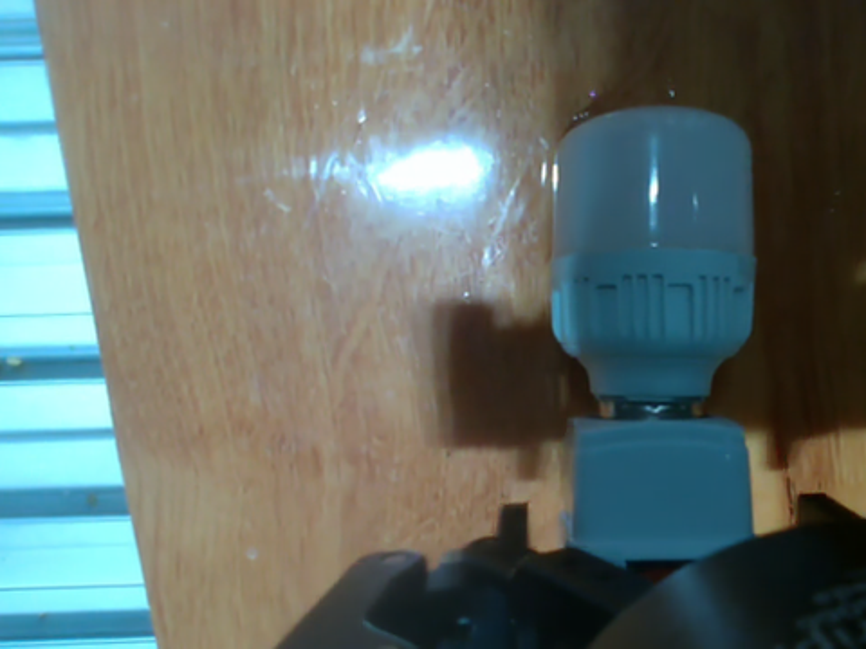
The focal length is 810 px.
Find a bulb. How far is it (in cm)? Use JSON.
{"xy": [655, 264], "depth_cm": 17.9}
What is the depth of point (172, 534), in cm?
25.5
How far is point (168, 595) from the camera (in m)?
0.261
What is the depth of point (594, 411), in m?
0.246
